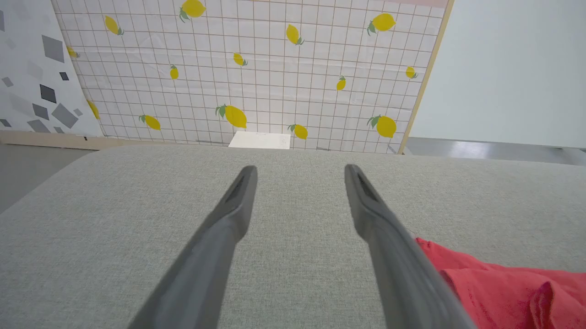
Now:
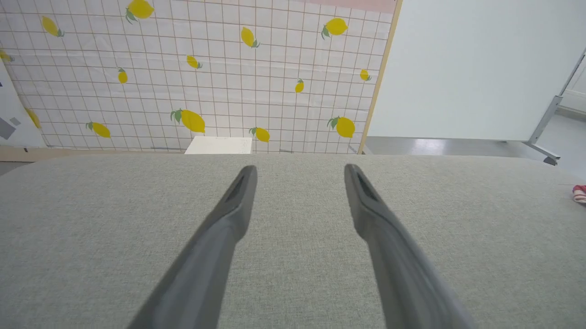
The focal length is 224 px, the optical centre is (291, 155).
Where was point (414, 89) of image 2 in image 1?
[462, 88]
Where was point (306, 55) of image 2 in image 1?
[350, 52]
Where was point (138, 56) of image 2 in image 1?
[189, 53]
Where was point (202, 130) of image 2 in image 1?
[244, 126]
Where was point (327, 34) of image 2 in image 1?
[373, 30]
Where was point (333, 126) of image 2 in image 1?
[373, 125]
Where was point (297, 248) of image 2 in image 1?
[360, 245]
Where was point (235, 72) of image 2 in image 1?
[278, 69]
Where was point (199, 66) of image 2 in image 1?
[245, 63]
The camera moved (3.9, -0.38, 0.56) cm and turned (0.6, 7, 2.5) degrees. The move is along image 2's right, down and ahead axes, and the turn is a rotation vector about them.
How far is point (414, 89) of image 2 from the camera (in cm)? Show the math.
Match in image 1: (462, 88)
Lens distortion: small
Corrected for the turn = (462, 88) rotated by (-0.6, -7, -2.5) degrees = (419, 89)
Shift in x = 419 - 414 = 5 px, too small to triangulate
Depth ≈ 105.6 cm
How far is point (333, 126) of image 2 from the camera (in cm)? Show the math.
Match in image 1: (373, 125)
Lens distortion: small
Corrected for the turn = (373, 125) rotated by (-0.6, -7, -2.5) degrees = (342, 126)
Shift in x = 342 - 333 = 9 px, too small to triangulate
Depth ≈ 91.4 cm
